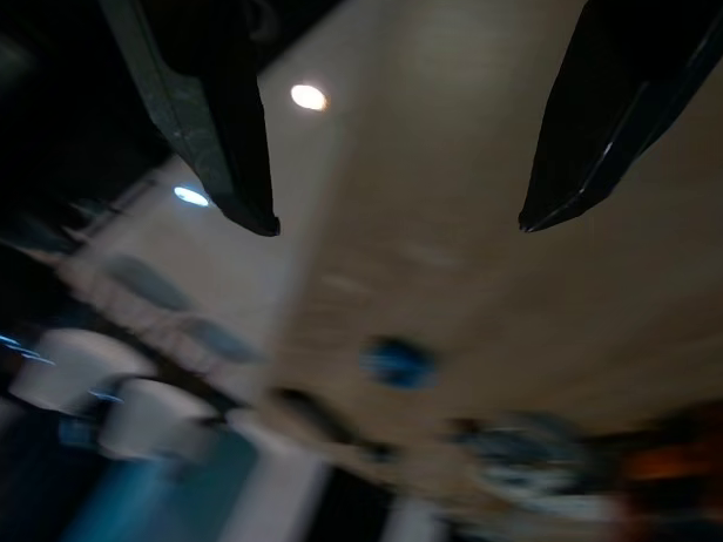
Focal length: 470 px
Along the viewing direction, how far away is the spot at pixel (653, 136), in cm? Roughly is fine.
Around 7 cm.

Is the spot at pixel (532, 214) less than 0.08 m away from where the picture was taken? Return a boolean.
False

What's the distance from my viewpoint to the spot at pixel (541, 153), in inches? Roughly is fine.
Around 4 in.

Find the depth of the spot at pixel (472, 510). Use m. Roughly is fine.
Around 0.92 m.

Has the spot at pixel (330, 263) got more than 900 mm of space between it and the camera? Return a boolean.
False

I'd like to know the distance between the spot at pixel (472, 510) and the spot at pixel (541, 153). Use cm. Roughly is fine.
Around 98 cm.

